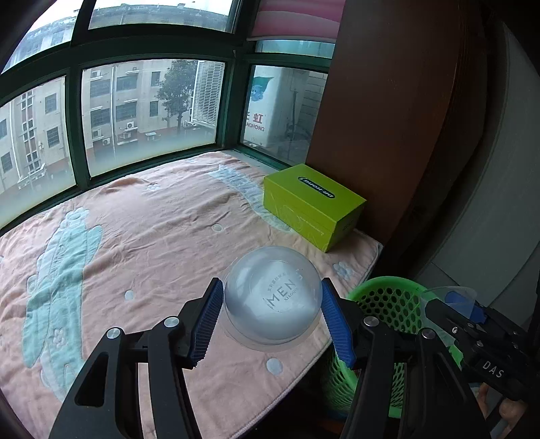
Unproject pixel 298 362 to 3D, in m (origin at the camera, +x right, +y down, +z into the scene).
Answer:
(0.040, 0.184, 0.244)

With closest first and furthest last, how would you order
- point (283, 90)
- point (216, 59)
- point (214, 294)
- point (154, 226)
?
1. point (214, 294)
2. point (154, 226)
3. point (216, 59)
4. point (283, 90)

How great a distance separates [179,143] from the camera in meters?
0.72

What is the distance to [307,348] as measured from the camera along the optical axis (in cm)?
26.3

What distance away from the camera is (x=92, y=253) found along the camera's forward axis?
311mm

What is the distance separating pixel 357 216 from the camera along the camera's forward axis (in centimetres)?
45.7

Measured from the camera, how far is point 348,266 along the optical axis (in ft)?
1.34

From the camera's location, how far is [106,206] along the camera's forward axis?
0.43m

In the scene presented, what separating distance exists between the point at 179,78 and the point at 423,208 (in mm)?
1014

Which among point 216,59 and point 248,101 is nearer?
point 216,59

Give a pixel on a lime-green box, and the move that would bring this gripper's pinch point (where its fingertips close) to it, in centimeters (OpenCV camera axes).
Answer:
[312,206], offset (8.4, -8.2, 27.4)

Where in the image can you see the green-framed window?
[74, 134]

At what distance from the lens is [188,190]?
541mm

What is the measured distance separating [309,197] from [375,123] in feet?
0.77

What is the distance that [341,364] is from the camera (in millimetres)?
214

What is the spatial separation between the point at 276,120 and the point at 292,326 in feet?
3.51

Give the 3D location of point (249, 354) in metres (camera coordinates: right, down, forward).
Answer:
(-0.027, 0.169, 0.246)

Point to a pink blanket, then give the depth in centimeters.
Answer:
[162,216], 44.1 centimeters

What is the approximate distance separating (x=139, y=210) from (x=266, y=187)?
1.056 ft

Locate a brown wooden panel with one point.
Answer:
[387,118]

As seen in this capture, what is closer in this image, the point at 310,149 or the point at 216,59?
the point at 310,149

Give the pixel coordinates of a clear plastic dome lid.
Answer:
[272, 297]
